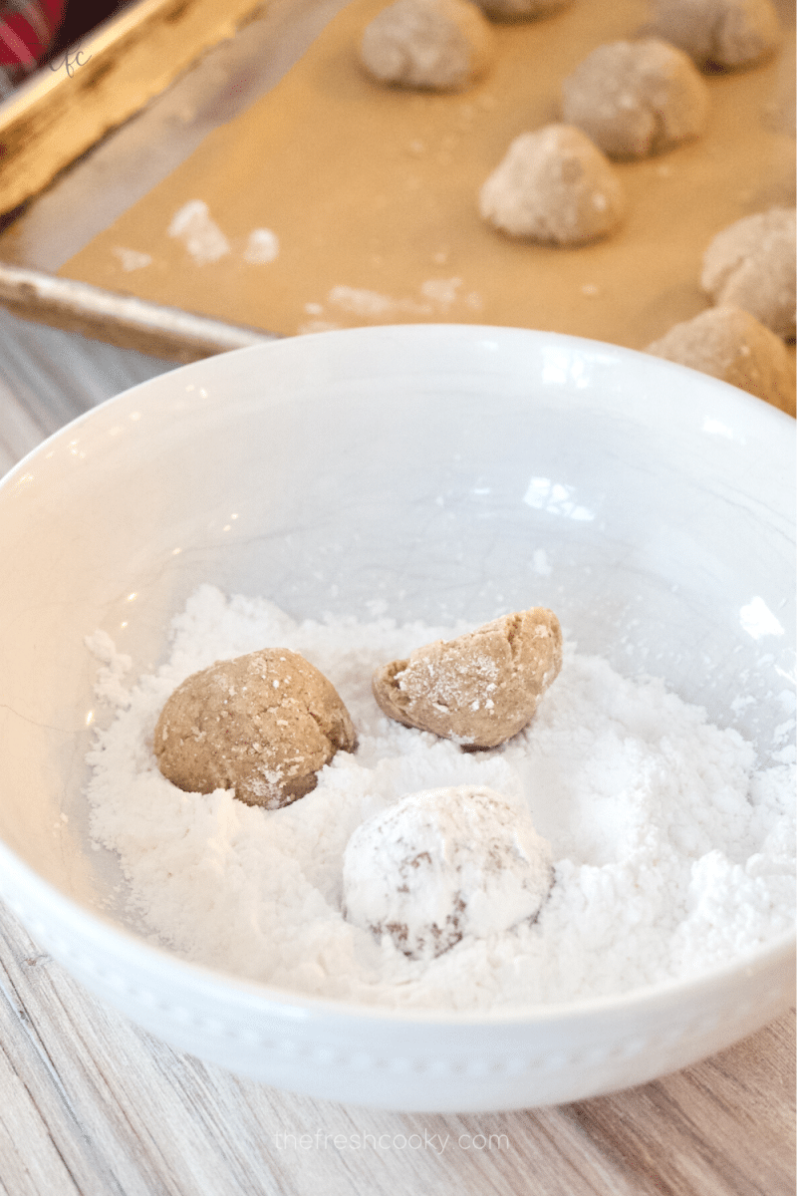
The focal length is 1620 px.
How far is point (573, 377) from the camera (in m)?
0.363
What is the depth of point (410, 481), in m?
0.375
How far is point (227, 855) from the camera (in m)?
0.295
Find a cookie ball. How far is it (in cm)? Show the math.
Position in the image: (445, 869)
Edges: (343, 889), (549, 850)
Span in pixels = √((549 − 343)² + (889 − 850)²) = 210 px
Real span ≈ 3.6 cm
Distance from the camera = focal length × real span ÷ span in pixels = 1620 × 3.6 ÷ 210 = 27.8 cm
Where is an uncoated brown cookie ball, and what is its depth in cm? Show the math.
Position in the image: (253, 728)
Edges: (153, 744), (347, 713)
Span in pixels = √((347 − 153)² + (744 − 713)²) = 196 px
Real span ≈ 3.8 cm
Distance from the camera = focal length × real span ÷ span in pixels = 1620 × 3.8 ÷ 196 = 31.4 cm
